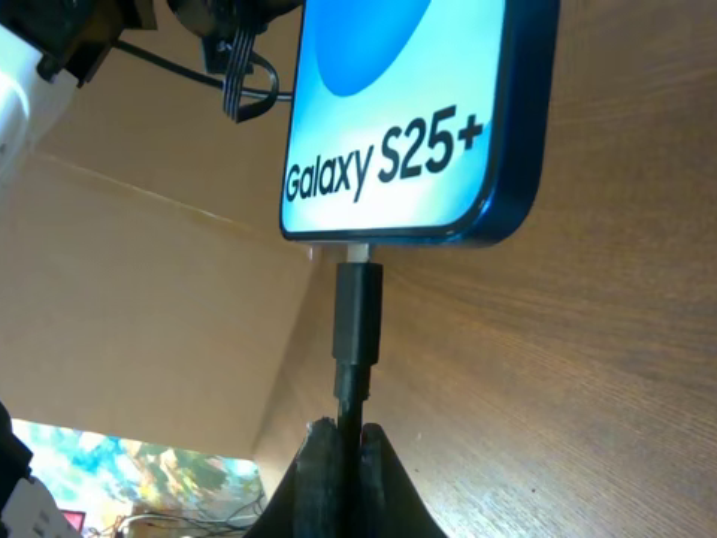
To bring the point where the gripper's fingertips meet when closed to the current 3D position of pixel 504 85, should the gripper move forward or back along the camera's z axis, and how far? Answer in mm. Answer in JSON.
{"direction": "back", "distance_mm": 35}

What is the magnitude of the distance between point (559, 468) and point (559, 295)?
0.12 metres

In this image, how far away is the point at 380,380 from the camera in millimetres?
544

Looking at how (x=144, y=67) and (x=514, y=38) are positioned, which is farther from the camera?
(x=144, y=67)

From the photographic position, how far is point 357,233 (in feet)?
0.28

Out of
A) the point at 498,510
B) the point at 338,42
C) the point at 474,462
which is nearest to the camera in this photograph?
the point at 338,42

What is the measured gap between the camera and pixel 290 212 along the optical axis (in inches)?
4.47

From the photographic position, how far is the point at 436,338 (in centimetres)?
47.3

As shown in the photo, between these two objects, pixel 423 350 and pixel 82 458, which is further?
pixel 82 458

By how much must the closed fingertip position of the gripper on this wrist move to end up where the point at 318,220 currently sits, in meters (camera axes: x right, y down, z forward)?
(-0.007, -0.044, 0.005)

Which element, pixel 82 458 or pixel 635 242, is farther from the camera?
pixel 82 458

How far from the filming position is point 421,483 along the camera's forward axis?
42.4 centimetres

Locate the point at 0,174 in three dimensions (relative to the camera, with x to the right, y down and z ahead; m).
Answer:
(-0.164, -0.044, 0.219)

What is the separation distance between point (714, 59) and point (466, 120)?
1.084 feet

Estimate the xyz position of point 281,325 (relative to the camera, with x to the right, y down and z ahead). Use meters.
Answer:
(-0.141, 0.102, 0.891)

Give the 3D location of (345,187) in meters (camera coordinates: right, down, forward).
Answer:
(-0.002, -0.015, 0.090)

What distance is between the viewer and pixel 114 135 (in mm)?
748

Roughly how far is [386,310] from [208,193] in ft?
1.33

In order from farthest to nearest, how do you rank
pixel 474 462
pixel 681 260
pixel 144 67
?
pixel 144 67 → pixel 474 462 → pixel 681 260

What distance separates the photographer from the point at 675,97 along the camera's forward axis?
314 mm

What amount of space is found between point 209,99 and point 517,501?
721mm

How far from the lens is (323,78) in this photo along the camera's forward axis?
103 millimetres

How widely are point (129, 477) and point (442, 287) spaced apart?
2377mm

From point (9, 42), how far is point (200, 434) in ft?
2.64

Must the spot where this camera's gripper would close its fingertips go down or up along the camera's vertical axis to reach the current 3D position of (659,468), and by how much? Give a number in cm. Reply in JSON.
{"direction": "down", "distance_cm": 7.0}

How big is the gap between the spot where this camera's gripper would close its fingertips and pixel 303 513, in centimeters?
3.7

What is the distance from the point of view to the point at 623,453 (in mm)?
273
